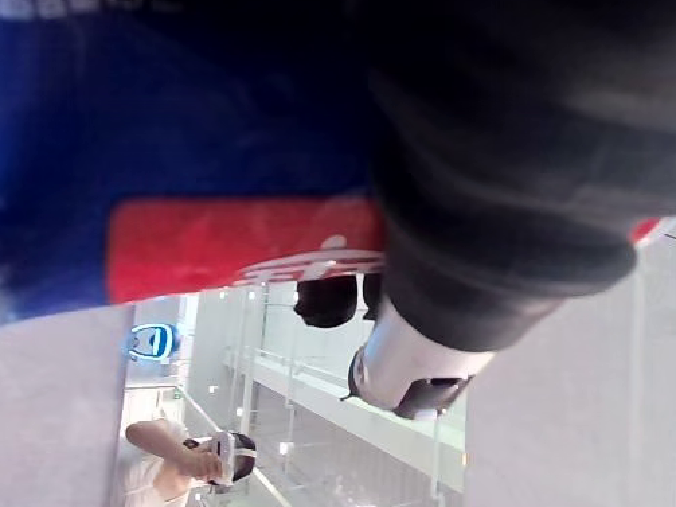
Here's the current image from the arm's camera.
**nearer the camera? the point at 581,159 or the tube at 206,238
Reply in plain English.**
Going with the point at 581,159.

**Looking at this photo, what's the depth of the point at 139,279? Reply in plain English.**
Around 0.074 metres.

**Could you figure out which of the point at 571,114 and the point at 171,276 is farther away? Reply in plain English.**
I think the point at 171,276.

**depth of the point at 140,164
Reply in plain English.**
0.081 metres.

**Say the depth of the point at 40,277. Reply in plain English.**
Its depth is about 0.071 metres.

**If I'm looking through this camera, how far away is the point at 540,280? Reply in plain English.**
It's about 0.077 metres away.

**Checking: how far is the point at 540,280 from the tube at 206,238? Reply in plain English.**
Around 0.067 metres.

